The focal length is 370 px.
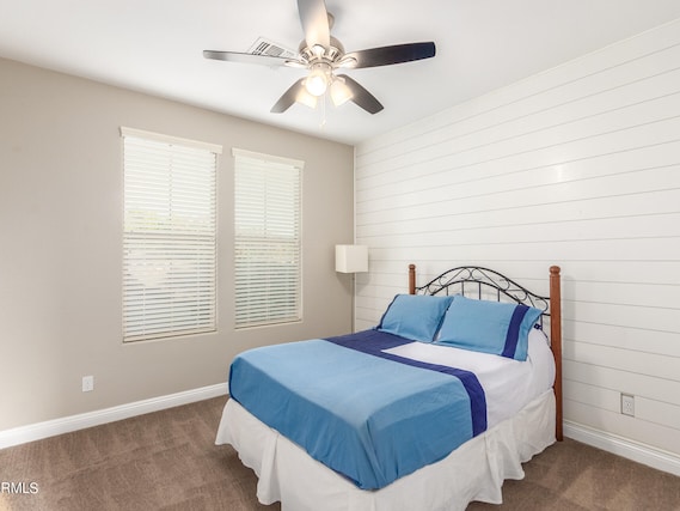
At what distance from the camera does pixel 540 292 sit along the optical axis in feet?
10.1

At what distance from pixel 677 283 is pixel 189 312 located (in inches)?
151

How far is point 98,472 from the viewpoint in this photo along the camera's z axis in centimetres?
242

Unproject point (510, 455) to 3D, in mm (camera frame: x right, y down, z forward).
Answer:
(1038, 1214, 2286)

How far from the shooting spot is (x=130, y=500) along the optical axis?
2137 mm

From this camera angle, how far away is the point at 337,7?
2.22 meters

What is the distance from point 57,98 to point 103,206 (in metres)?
0.89

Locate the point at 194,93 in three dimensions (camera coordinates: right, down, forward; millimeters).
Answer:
(-1322, -1461, 3380)

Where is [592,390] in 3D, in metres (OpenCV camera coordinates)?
(1.87, 1.00, 2.80)

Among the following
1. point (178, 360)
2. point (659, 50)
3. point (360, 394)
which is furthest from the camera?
point (178, 360)

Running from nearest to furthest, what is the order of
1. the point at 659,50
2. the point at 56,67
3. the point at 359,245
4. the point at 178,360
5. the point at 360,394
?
the point at 360,394, the point at 659,50, the point at 56,67, the point at 178,360, the point at 359,245

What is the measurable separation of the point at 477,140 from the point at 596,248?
1.42 m

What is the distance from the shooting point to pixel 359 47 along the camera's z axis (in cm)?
265

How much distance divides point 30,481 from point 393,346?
100 inches

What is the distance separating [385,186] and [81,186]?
3.05 m

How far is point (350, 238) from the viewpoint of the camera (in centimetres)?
490

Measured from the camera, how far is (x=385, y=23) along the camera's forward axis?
7.83 ft

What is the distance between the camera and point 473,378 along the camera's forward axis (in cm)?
221

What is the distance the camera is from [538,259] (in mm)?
3088

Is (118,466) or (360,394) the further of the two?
(118,466)

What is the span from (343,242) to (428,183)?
136cm

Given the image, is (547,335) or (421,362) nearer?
(421,362)

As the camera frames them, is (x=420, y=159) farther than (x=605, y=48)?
Yes
